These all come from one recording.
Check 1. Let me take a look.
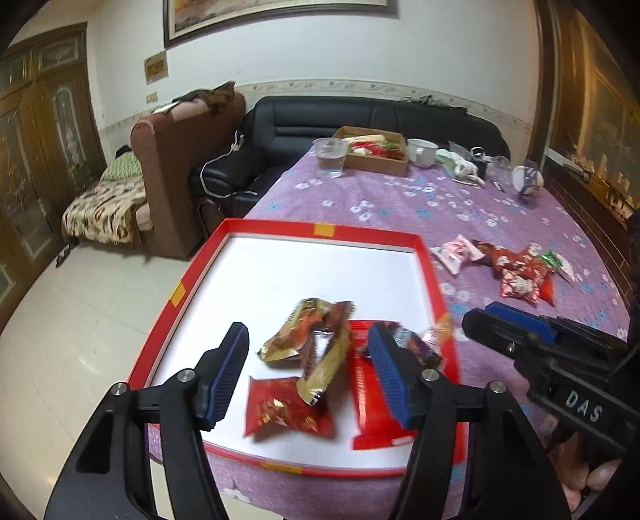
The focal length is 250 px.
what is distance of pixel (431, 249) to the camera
318 millimetres
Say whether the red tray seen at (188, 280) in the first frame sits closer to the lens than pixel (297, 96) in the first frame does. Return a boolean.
true
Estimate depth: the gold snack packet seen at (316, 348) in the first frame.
142 millimetres
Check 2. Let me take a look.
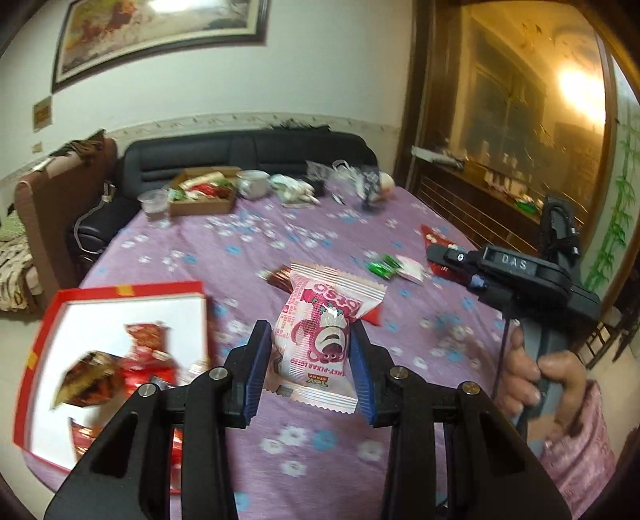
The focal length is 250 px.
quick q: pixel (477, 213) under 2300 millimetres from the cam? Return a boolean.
true
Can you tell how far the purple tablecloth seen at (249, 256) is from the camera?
432 millimetres
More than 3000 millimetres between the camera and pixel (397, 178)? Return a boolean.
false
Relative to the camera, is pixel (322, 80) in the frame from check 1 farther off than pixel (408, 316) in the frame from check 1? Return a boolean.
true
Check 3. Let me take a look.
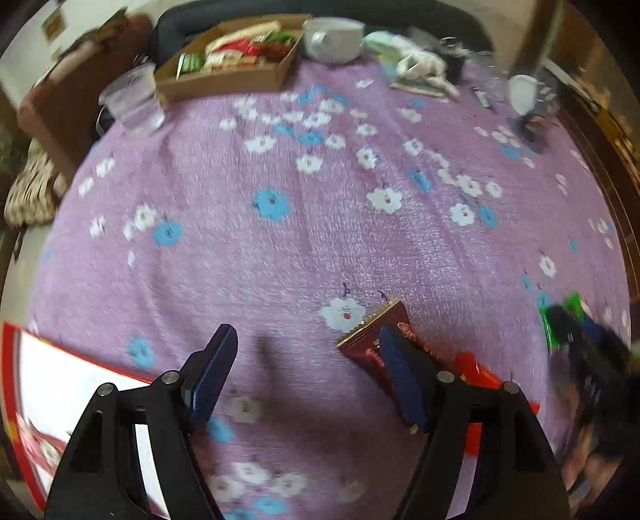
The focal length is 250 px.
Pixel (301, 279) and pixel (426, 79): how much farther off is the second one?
83 millimetres
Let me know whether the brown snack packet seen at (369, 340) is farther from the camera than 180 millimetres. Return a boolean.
false
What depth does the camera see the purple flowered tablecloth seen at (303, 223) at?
167 millimetres
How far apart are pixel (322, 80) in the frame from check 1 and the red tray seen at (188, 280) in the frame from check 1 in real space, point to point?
1791 millimetres
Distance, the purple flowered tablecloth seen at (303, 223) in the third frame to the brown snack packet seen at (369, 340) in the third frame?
87 millimetres
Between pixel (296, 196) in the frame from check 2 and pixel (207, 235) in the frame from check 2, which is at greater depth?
pixel (296, 196) in the frame from check 2
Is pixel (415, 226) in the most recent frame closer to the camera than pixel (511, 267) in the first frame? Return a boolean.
true
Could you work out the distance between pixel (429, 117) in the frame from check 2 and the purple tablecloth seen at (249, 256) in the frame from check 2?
1636 millimetres
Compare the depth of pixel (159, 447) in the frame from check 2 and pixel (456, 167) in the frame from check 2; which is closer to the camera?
pixel (159, 447) in the frame from check 2
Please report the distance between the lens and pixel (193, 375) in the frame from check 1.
74 millimetres
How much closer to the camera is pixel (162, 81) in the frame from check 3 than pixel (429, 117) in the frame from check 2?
1130 millimetres
